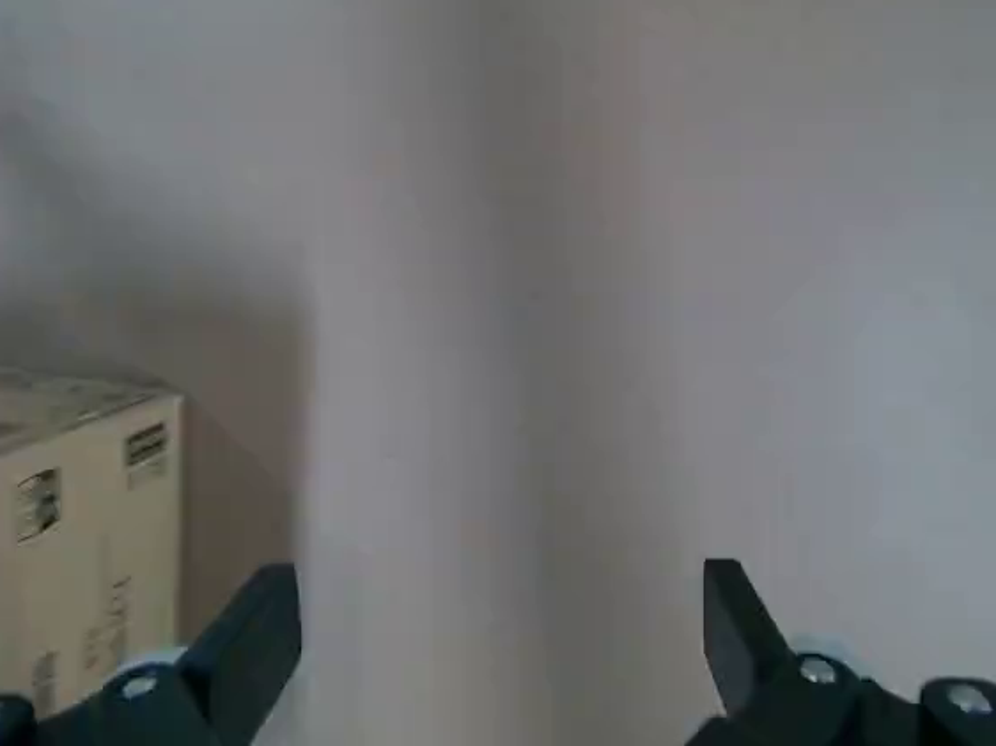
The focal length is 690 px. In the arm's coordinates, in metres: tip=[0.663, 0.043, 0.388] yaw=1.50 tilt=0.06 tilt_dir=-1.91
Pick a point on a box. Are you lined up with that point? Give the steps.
Box: at (75, 454)
Going straight down, the gripper lands at: (562, 344)
Gap right in the picture ≈ -0.317 m
Gap up in the picture ≈ -0.058 m
Picture right, in the arm's axes = (cos(yaw), sin(yaw)) = (cos(1.50), sin(1.50)) = (0.071, 0.997)
Picture up, in the arm's axes = (-sin(yaw), cos(yaw)) = (-0.997, 0.071)
Move = gap right * picture right + gap up * picture up = -0.317 * (0.071, 0.997) + (-0.058) * (-0.997, 0.071) = (0.035, -0.320) m
New position = tip + move = (0.663, 0.043) + (0.035, -0.320) = (0.698, -0.277) m
Length of the move = sqrt(0.035^2 + (-0.320)^2) = 0.322 m
Lined up (within 0.02 m)? 0.322 >= 0.02, so no
